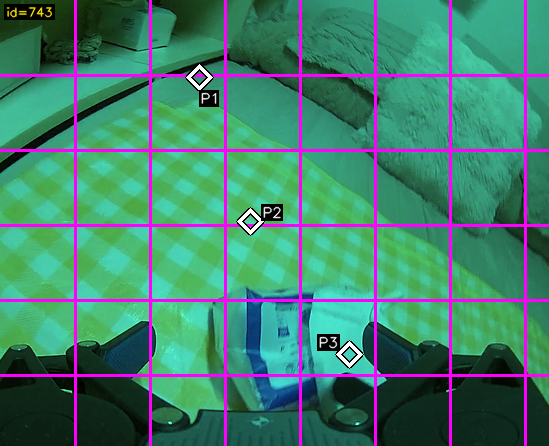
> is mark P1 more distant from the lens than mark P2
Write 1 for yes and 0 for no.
1
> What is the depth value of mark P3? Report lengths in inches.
7.4 inches.
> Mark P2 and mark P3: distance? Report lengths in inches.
6.8 inches.
